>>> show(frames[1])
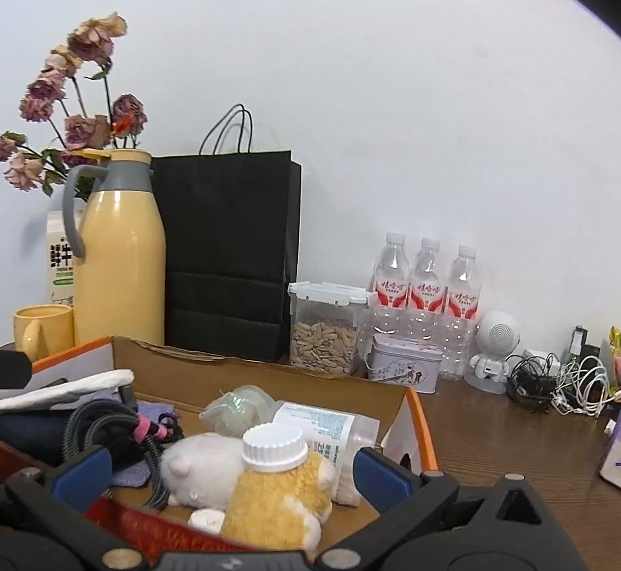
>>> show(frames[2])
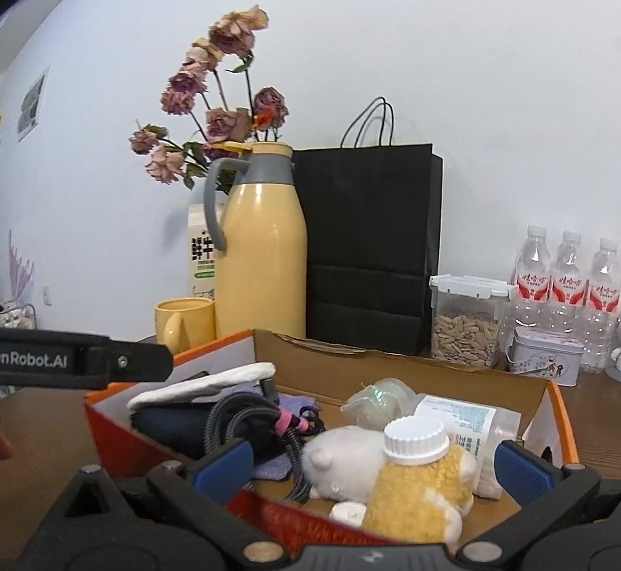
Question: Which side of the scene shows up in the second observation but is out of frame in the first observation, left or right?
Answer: left

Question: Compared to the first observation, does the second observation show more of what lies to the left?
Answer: yes

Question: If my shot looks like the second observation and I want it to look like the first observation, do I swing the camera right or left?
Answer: right

